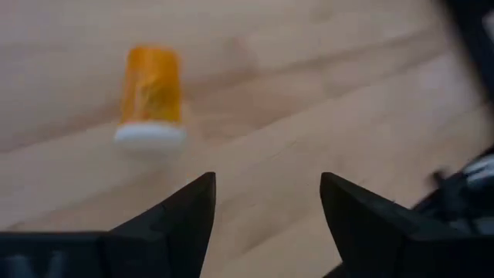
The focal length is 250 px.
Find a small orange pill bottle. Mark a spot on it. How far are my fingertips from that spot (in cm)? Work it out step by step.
Where the fingertips would meet: at (271, 185), depth ~ 11.0 cm
Small orange pill bottle: at (150, 131), depth ~ 16.2 cm
Forward = object depth - fingertip depth = 16.2 - 11.0 = 5.2 cm
Right of the fingertips ~ -7.4 cm
Down from the fingertips ~ -2.5 cm
Straight-line distance = sqrt(forward**2 + right**2 + down**2) = sqrt(5.2**2 + (-7.4)**2 + (-2.5)**2) = 9.4 cm
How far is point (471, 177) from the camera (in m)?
0.34
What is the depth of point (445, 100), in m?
0.37
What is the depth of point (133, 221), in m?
0.06
